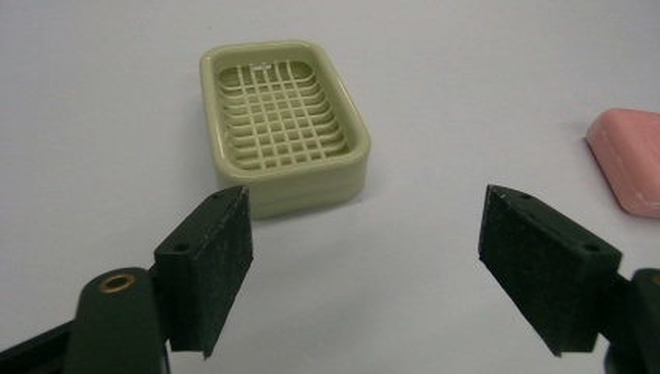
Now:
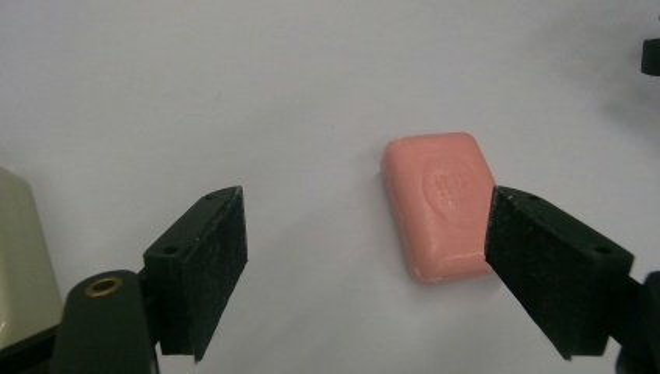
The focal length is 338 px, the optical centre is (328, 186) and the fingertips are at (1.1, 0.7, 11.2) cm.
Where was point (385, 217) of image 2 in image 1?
[590, 167]
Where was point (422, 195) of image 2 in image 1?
[641, 145]
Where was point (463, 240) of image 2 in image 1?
out of view
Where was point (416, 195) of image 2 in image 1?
[635, 146]
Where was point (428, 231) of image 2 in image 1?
[650, 168]
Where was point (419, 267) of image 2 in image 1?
[643, 192]
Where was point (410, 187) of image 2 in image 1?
[630, 139]
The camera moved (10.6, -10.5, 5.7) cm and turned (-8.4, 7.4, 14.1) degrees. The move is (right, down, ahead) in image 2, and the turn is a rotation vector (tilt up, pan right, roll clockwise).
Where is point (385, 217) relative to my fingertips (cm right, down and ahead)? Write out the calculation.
Match in image 1: (590, 167)
Lens distortion: small
Corrected for the turn = (590, 167) rotated by (8.4, -7.4, -14.1) degrees = (516, 65)
Disparity in y = 65 - 217 = -152 px
Pixels from centre = 65 - 186 = -121 px
Depth = (focal length × move down - pixels from centre × move ahead) / disparity = (338 × (-10.5) - (-121) × 5.7) / (-152) = (-3549 - (-689.7)) / (-152) = -2859.3 / (-152) = 18.8 cm
Right of the camera = (x - centre x) × depth / focal length = (385 - 328) × 18.8 / 338 = 3.2 cm
Down from the camera = (y - centre y) × depth / focal length = (217 - 186) × 18.8 / 338 = 1.7 cm
From the fingertips = (right, down, depth) - fingertips = (3.2, 1.7, 18.8) - (1.1, 0.7, 11.2) = (2.1, 1.0, 7.6) cm
Between the fingers? no
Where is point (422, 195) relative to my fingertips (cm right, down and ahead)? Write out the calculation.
Match in image 1: (641, 145)
Lens distortion: small
Corrected for the turn = (641, 145) rotated by (8.4, -7.4, -14.1) degrees = (556, 34)
Disparity in y = 34 - 195 = -161 px
Pixels from centre = 34 - 186 = -152 px
Depth = (focal length × move down - pixels from centre × move ahead) / disparity = (338 × (-10.5) - (-152) × 5.7) / (-161) = (-3549 - (-866.4)) / (-161) = -2682.6 / (-161) = 16.7 cm
Right of the camera = (x - centre x) × depth / focal length = (422 - 328) × 16.7 / 338 = 4.6 cm
Down from the camera = (y - centre y) × depth / focal length = (195 - 186) × 16.7 / 338 = 0.4 cm
From the fingertips = (right, down, depth) - fingertips = (4.6, 0.4, 16.7) - (1.1, 0.7, 11.2) = (3.5, -0.3, 5.5) cm
Between the fingers? no
